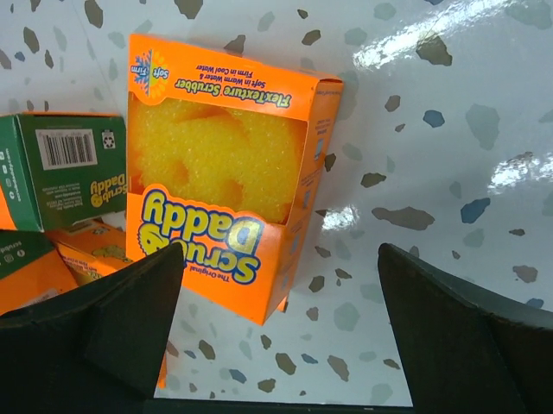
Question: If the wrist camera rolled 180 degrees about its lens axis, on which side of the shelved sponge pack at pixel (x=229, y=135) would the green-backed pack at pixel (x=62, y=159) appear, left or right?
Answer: right

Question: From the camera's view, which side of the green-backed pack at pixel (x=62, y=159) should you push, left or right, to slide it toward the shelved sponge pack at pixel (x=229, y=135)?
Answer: left

